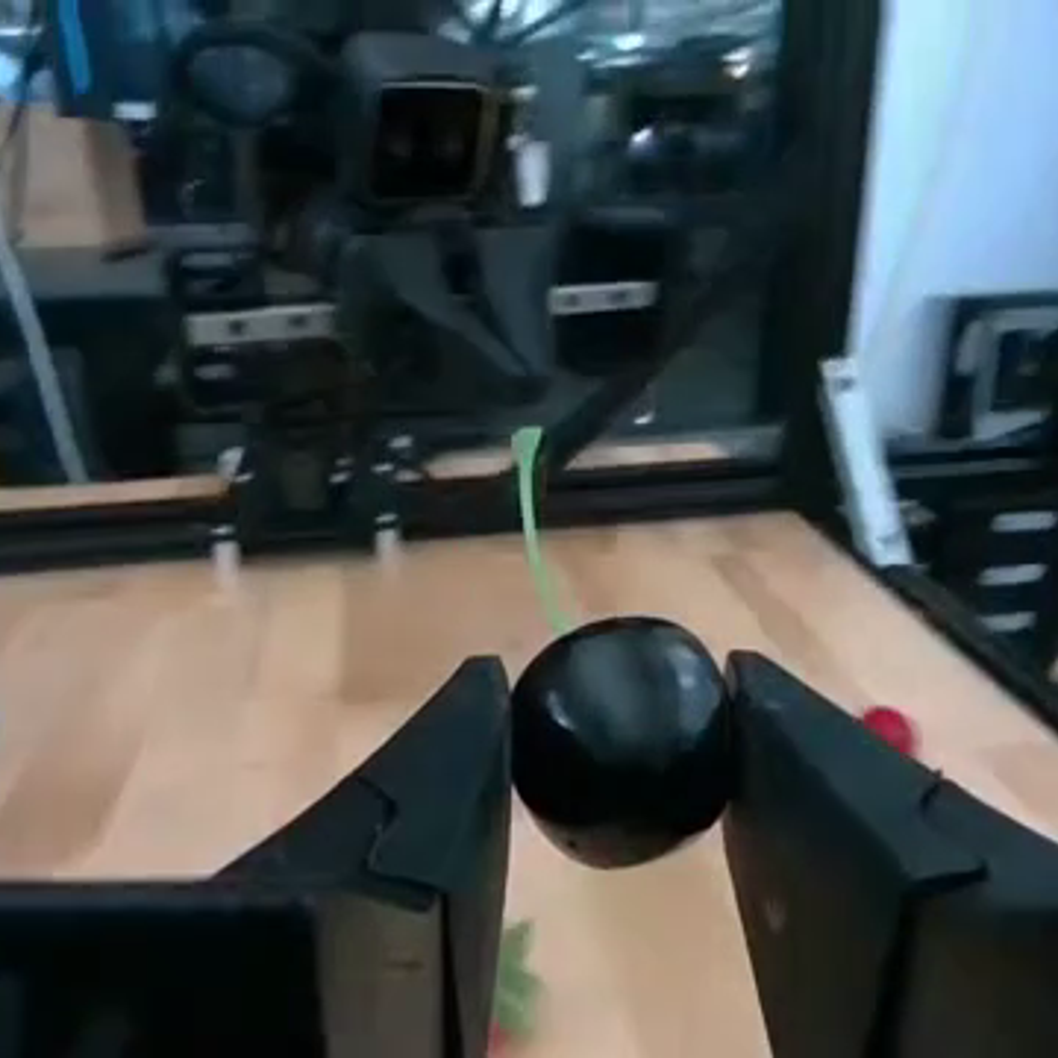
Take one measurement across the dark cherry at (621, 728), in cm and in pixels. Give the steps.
True size ≈ 2.4 cm
Endpoints: (615, 618), (629, 865)
Apparent size = sqrt((629 - 615)^2 + (865 - 618)^2) = 247 px
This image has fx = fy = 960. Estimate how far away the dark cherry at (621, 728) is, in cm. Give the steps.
Distance from the camera = focal length * true size / apparent size = 960 * 2.4 / 247 = 9.3 cm
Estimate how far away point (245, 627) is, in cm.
55.5
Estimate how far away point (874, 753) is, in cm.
7.9
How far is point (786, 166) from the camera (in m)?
0.622
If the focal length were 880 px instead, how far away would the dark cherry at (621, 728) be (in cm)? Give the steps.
Distance from the camera = focal length * true size / apparent size = 880 * 2.4 / 247 = 8.6 cm
